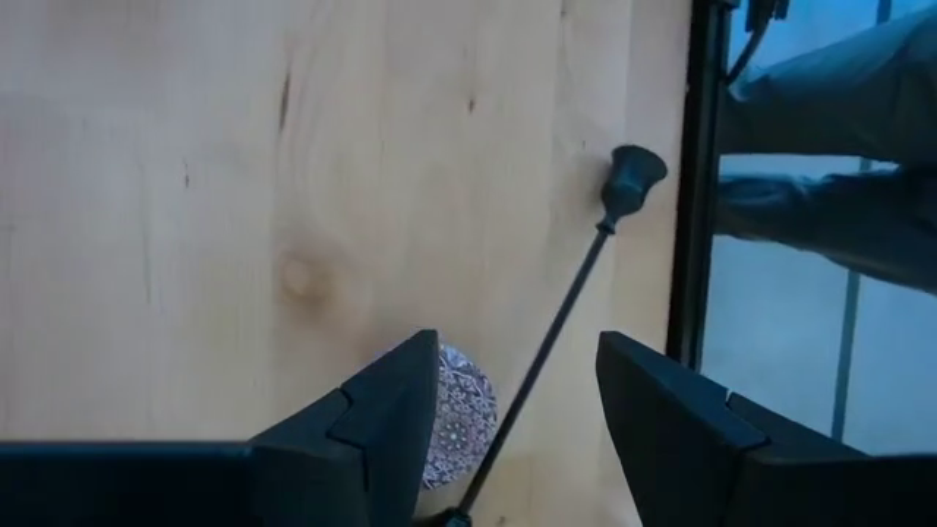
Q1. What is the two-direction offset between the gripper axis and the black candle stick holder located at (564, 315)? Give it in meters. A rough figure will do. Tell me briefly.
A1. You'd move 0.04 m to the right and 0.05 m down.

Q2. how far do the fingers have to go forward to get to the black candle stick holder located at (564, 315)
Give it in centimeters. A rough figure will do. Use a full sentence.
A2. The approach-axis offset between the TCP and the black candle stick holder located at (564, 315) is 13 cm.

